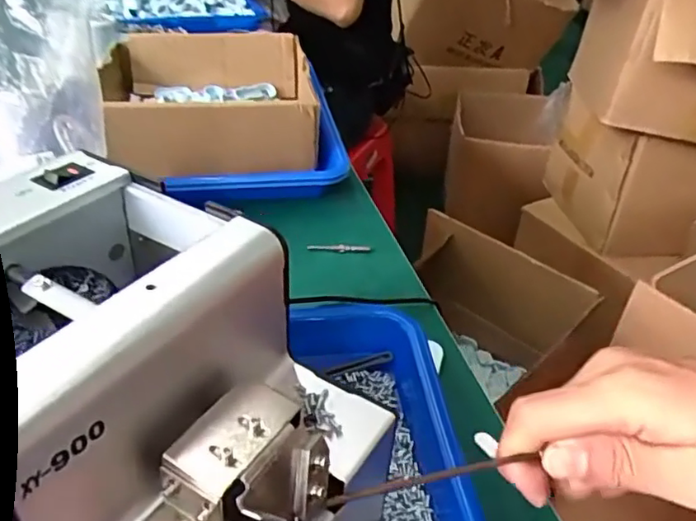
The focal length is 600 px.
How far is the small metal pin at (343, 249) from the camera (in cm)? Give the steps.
Edges: (306, 248), (371, 248)
True span ≈ 5.2 cm
Span in the image = 371 - 306 = 65 px
Depth = focal length · true span / span in the image = 600 · 5.2 / 65 = 48.0 cm
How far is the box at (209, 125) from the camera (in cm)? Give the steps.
Edges: (103, 104), (319, 106)
True span ≈ 21.0 cm
Span in the image = √((319 - 103)² + (106 - 104)²) = 216 px
Depth = focal length · true span / span in the image = 600 · 21.0 / 216 = 58.3 cm
